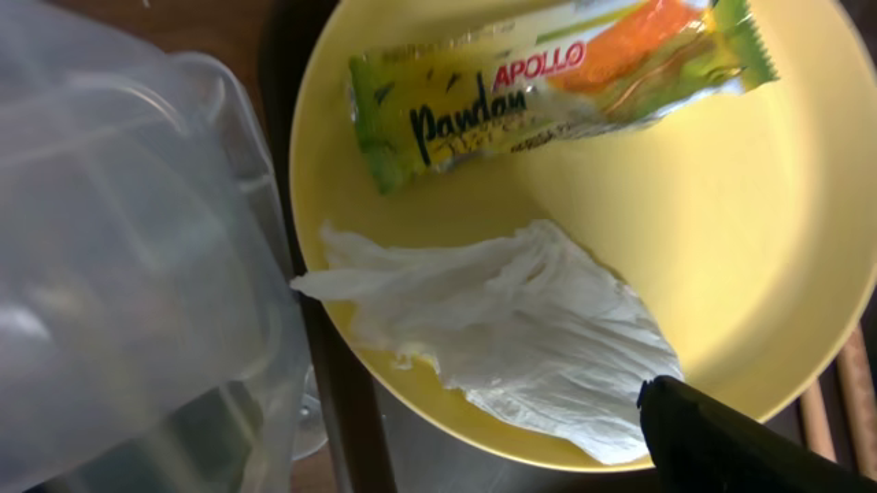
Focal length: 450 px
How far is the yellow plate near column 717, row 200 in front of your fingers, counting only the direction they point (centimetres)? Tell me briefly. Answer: 7.2 centimeters or so.
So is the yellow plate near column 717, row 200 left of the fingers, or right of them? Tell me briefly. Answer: Right, judging by the image.
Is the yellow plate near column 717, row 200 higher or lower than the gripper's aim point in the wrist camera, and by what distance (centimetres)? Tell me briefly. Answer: 2.0 centimeters up relative to the gripper axis.
